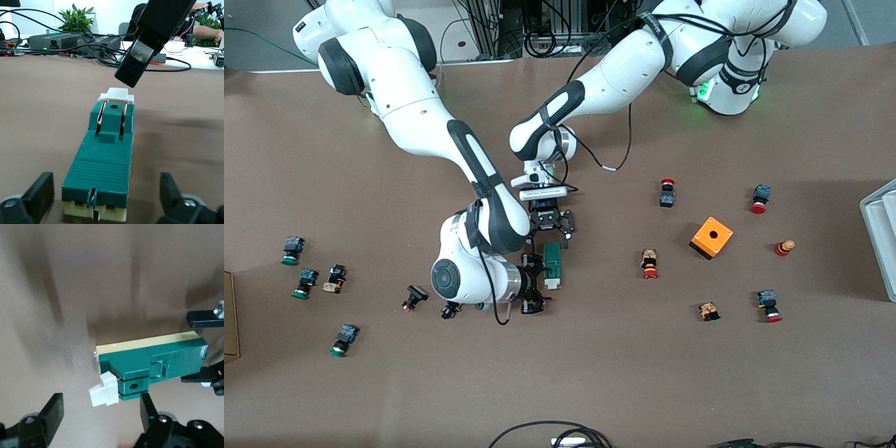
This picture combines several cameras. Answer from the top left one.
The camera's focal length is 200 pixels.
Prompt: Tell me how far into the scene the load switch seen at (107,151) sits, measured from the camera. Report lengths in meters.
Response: 0.160 m

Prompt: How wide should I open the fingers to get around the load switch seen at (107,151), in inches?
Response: 1.7 in

